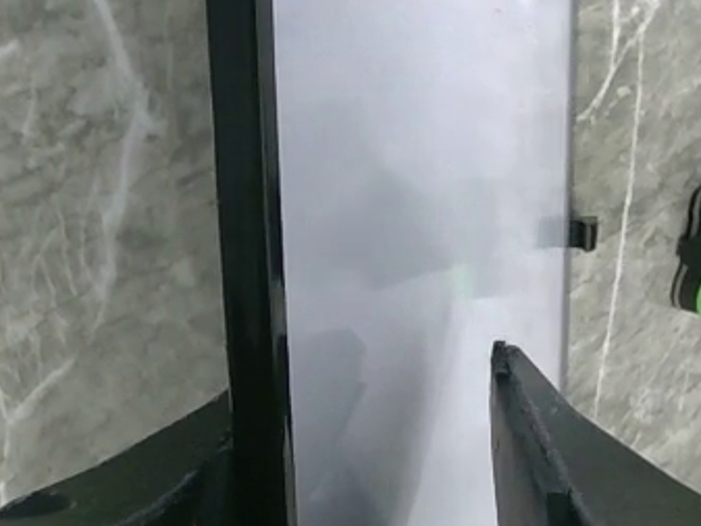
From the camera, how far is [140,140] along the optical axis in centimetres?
29.3

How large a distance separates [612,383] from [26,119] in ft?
1.040

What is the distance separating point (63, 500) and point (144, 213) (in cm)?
22.6

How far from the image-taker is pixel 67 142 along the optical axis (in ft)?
0.924

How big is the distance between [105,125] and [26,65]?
0.030 metres

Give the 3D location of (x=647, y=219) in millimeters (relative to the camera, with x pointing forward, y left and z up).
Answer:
(426, -161, 24)

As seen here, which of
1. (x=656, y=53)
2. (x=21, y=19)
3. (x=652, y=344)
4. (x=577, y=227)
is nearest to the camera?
(x=21, y=19)

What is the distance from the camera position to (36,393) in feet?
0.957

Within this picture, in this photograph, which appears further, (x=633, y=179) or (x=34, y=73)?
(x=633, y=179)

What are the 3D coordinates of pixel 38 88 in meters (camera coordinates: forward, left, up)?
(0.275, 0.100, 0.057)

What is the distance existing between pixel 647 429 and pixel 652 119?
179 mm

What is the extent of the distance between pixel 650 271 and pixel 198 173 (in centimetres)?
25.8

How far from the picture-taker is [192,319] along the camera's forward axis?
314mm

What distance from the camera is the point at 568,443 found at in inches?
3.65

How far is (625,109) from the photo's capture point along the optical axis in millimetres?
403

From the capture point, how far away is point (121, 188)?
293 millimetres

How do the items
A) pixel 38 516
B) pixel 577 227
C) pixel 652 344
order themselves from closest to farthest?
pixel 38 516 < pixel 577 227 < pixel 652 344

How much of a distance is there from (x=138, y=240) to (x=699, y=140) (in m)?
0.308

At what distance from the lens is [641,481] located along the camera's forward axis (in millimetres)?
81

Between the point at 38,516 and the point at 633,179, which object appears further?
the point at 633,179

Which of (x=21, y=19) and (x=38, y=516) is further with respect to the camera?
(x=21, y=19)

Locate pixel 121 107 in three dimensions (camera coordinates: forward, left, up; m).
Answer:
(0.288, 0.078, 0.053)

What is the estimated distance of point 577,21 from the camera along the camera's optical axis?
37.3 centimetres
